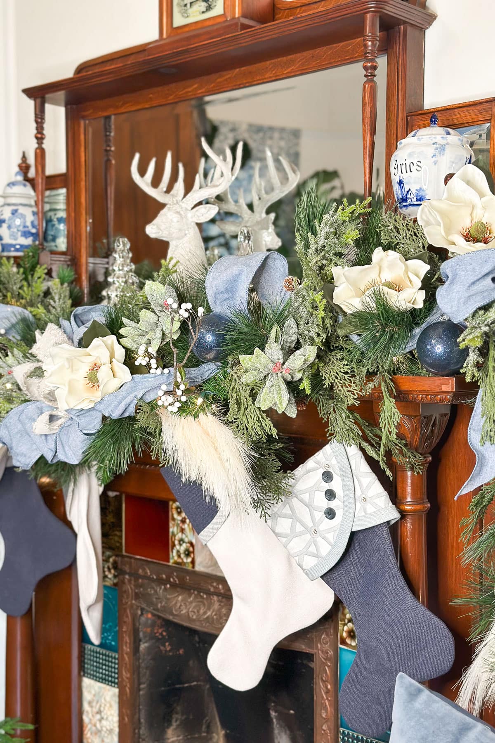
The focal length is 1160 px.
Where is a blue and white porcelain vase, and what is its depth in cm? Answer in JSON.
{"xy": [426, 164], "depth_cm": 183.7}
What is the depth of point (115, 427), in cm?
202.4
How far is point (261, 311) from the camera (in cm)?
187.7
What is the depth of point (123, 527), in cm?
251.3
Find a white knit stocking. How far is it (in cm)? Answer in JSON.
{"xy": [260, 599], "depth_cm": 205.3}
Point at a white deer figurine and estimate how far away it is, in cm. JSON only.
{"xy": [185, 206], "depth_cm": 219.9}
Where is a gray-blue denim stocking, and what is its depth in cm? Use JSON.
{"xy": [383, 631], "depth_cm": 190.4}
